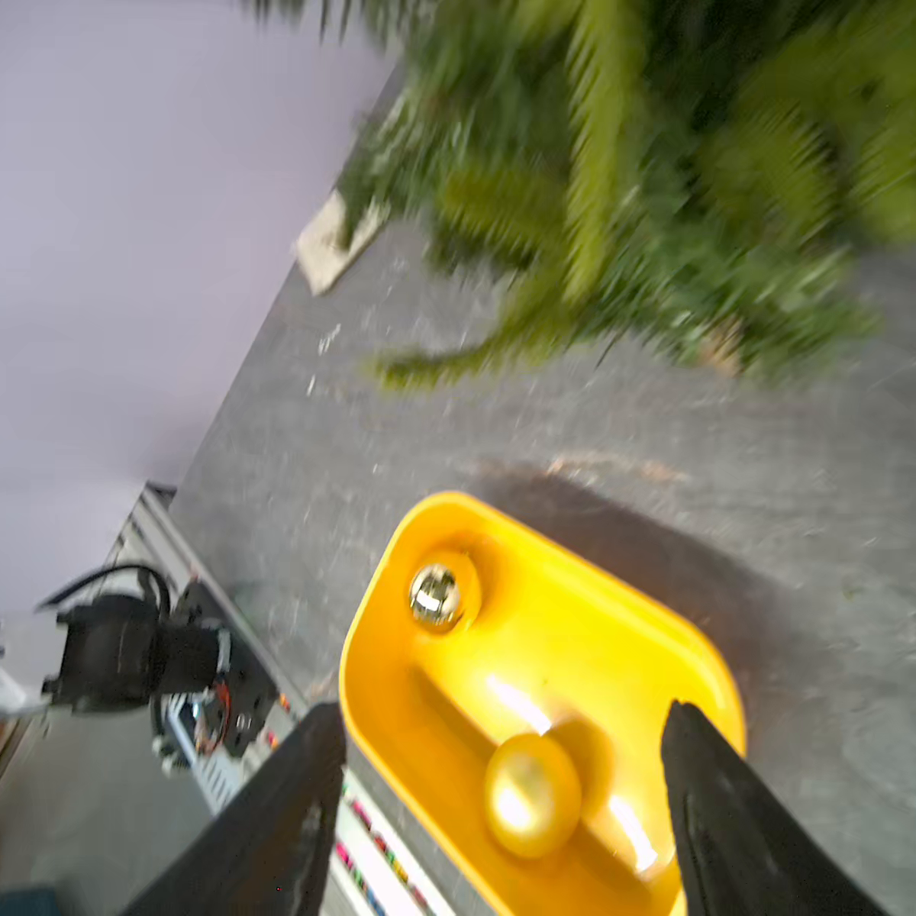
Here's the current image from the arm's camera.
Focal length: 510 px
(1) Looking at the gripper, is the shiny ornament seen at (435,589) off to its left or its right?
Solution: That's left.
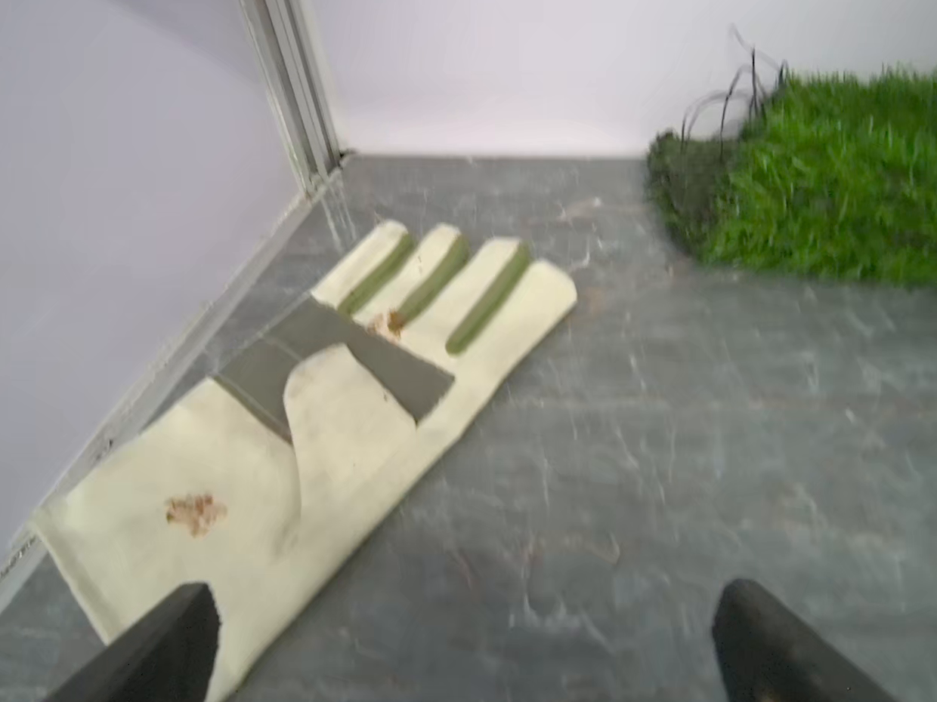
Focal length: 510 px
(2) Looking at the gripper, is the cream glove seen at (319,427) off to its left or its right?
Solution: That's left.
